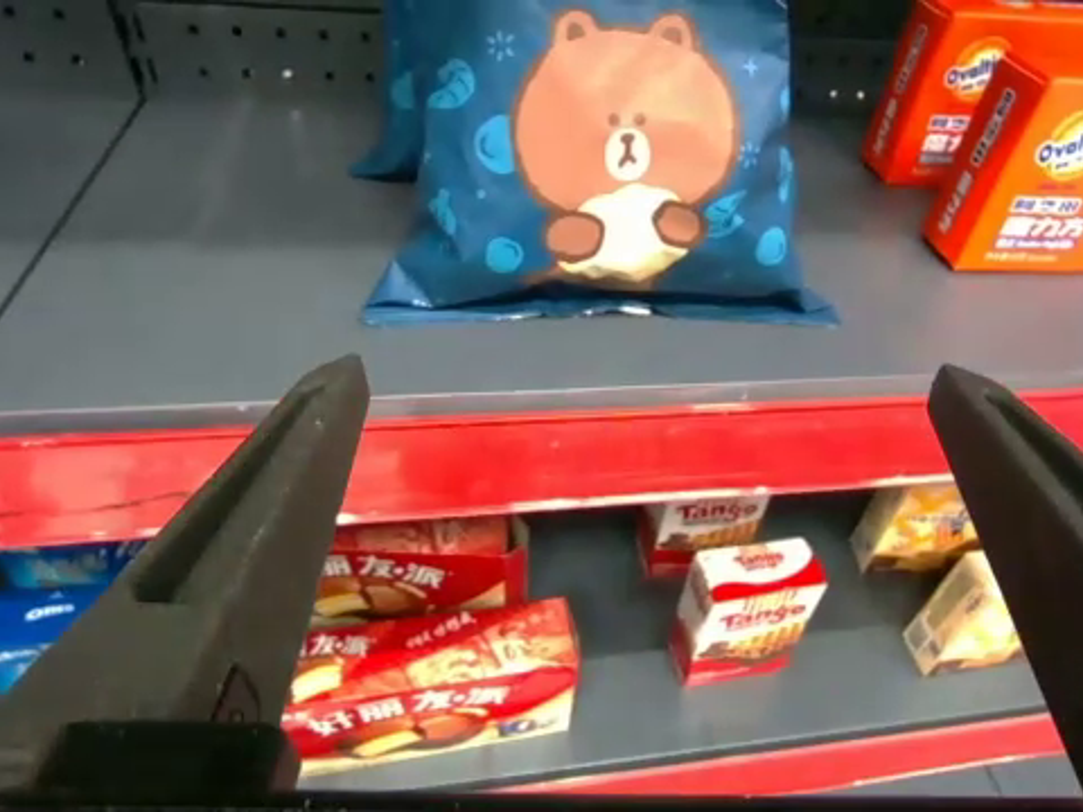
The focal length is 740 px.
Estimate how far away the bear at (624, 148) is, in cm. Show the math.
Actual span: about 8.3 cm
Edge pixels: (518, 144), (736, 154)
Apparent span = sqrt((736 - 518)^2 + (154 - 144)^2) = 218 px
Depth = focal length * actual span / apparent span = 740 * 8.3 / 218 = 28.2 cm
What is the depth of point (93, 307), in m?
0.307
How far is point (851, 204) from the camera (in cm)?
43.4
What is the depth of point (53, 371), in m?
0.278
